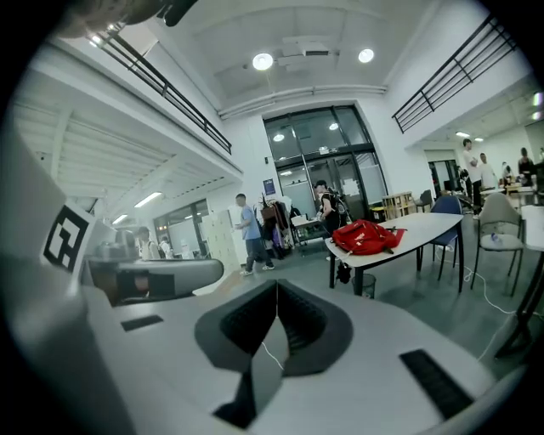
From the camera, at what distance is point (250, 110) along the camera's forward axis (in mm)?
3353

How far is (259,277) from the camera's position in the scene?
2.31 metres

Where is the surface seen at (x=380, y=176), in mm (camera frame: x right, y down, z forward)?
(3467, -1355, 3514)

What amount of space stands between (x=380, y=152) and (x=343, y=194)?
6.224 feet

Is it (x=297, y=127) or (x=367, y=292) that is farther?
(x=297, y=127)

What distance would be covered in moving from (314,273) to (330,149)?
3.63 m

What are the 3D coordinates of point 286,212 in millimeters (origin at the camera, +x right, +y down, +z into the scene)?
(242, -100, 3349)

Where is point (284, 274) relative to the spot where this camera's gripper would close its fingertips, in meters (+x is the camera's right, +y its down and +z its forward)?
(0.141, 0.992, 2.076)

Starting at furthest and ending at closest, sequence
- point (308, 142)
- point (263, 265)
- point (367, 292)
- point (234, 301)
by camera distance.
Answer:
point (308, 142)
point (263, 265)
point (367, 292)
point (234, 301)

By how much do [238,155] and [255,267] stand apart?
3265 millimetres

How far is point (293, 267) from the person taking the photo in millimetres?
2419

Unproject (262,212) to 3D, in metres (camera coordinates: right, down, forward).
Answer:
(-0.359, -0.094, 3.135)

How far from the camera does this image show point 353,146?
352.8 centimetres

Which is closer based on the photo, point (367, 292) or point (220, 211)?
point (367, 292)

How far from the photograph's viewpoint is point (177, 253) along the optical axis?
155.79 inches

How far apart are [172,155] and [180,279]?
8.985ft

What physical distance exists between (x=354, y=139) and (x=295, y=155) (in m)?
2.19

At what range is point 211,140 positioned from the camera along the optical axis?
2123 mm

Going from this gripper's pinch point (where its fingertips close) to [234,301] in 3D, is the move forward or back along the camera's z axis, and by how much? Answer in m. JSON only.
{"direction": "back", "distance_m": 0.041}

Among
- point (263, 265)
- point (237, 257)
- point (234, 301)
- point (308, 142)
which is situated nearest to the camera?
point (234, 301)

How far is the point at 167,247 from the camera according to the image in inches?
121.87

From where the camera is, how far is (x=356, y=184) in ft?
11.98

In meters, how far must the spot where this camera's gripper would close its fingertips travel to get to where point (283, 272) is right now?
2.40

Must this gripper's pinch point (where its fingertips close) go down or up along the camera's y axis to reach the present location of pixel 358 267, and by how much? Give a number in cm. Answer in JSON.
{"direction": "down", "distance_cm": 20.5}

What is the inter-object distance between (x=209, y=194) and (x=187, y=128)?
2.48 metres

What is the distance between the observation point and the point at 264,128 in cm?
355.9
